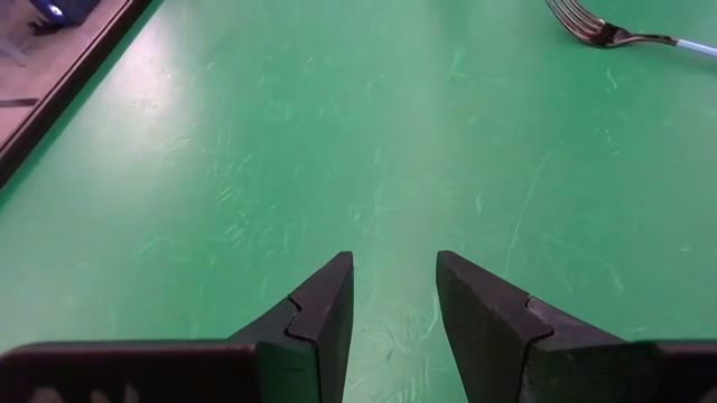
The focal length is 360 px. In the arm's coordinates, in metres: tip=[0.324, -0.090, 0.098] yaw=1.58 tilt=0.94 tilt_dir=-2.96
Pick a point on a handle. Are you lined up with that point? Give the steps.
Handle: pixel (683, 44)
Where the gripper would land, going straight down: (427, 341)
Offset right in the image ≈ 0.189 m
Offset up in the image ≈ 0.176 m
Image right, in the arm's axes = (cos(yaw), sin(yaw)) = (cos(1.58), sin(1.58)) = (-0.009, 1.000)
Image up, in the arm's axes = (-sin(yaw), cos(yaw)) = (-1.000, -0.009)
Move = offset right × image right + offset up × image up = 0.189 × (-0.009, 1.000) + 0.176 × (-1.000, -0.009) = (-0.178, 0.187) m
Target = tip + move = (0.324, -0.090) + (-0.178, 0.187) = (0.146, 0.097) m
Length of the move = √((-0.178)² + 0.187²) = 0.258 m
Lined up (within 0.02 m)? 0.258 ≥ 0.02, so no
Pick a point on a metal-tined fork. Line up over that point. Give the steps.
Metal-tined fork: pixel (601, 34)
Where the gripper would land, going straight down: (427, 341)
Offset right in the image ≈ 0.148 m
Offset up in the image ≈ 0.204 m
Image right, in the arm's axes = (cos(yaw), sin(yaw)) = (cos(1.58), sin(1.58)) = (-0.009, 1.000)
Image up, in the arm's axes = (-sin(yaw), cos(yaw)) = (-1.000, -0.009)
Move = offset right × image right + offset up × image up = 0.148 × (-0.009, 1.000) + 0.204 × (-1.000, -0.009) = (-0.205, 0.146) m
Target = tip + move = (0.324, -0.090) + (-0.205, 0.146) = (0.119, 0.056) m
Length of the move = √((-0.205)² + 0.146²) = 0.252 m
Lined up to begin with (within 0.02 m)? 0.252 ≥ 0.02, so no
